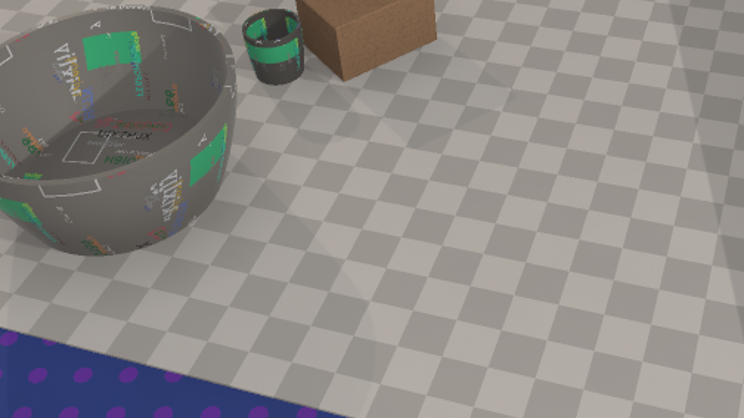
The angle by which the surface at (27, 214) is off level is 76°.
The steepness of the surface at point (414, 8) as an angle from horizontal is 90°.
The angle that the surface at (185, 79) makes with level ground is 73°.
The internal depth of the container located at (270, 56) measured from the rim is 1.1 inches.
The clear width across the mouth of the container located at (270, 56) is 1.1 inches.
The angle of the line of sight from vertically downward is 46°.
